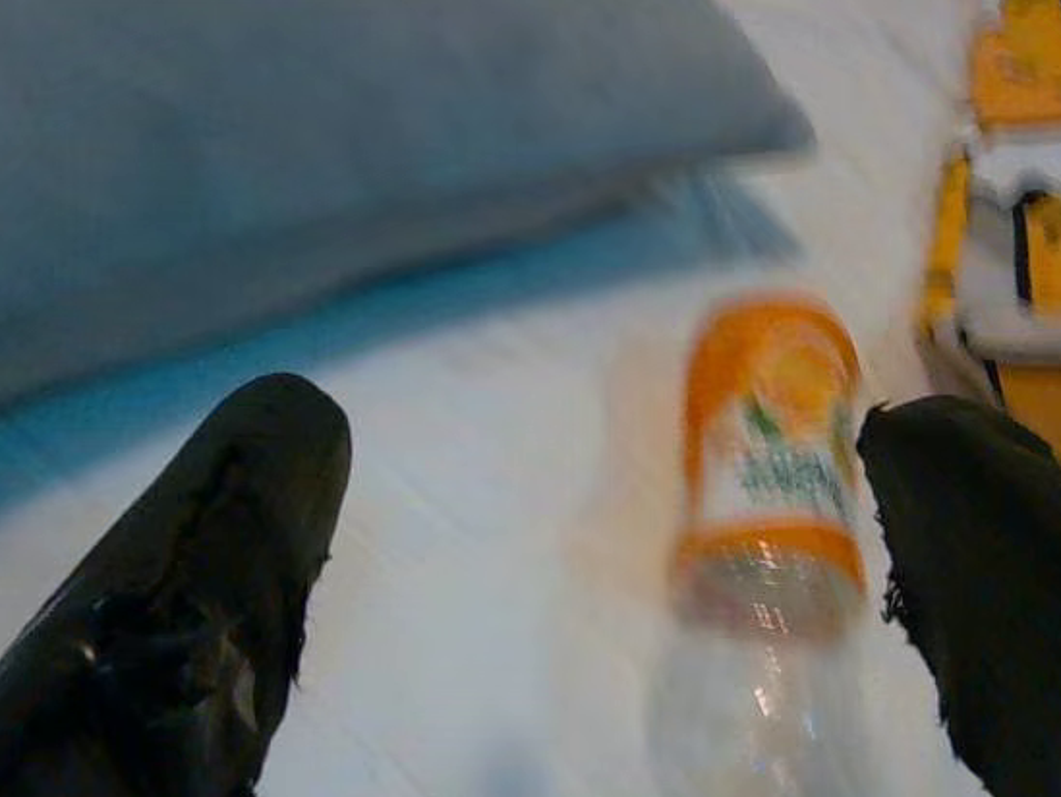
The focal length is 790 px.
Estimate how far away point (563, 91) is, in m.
0.259
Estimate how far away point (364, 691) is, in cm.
22.6
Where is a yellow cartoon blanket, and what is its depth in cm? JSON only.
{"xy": [1048, 254], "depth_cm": 32.7}
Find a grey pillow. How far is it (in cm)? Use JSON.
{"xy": [221, 109], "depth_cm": 21.6}
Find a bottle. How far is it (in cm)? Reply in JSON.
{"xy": [766, 558], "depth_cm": 21.5}
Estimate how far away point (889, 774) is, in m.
0.220
